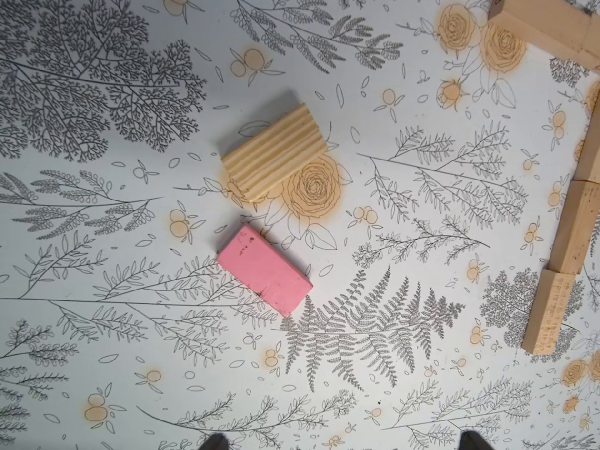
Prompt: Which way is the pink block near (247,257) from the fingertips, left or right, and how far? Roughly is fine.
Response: Left 6 cm.

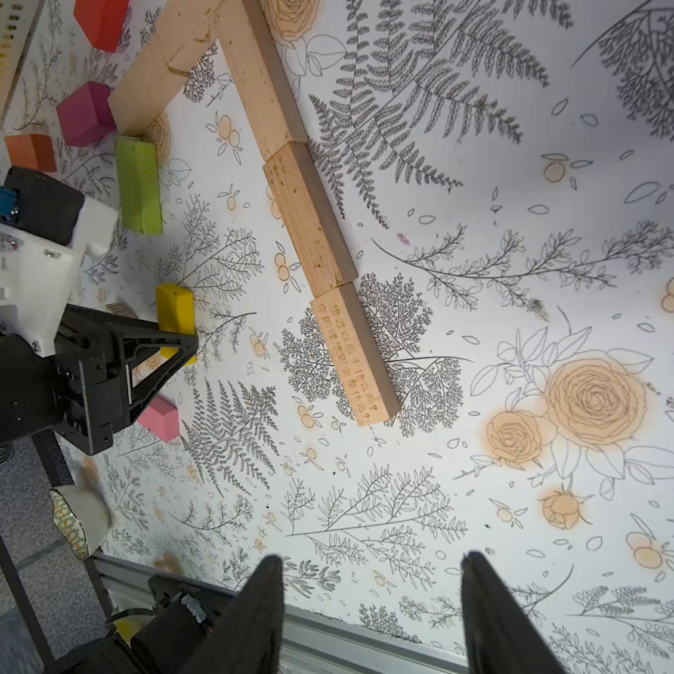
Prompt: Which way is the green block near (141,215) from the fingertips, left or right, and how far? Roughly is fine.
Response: Left 17 cm.

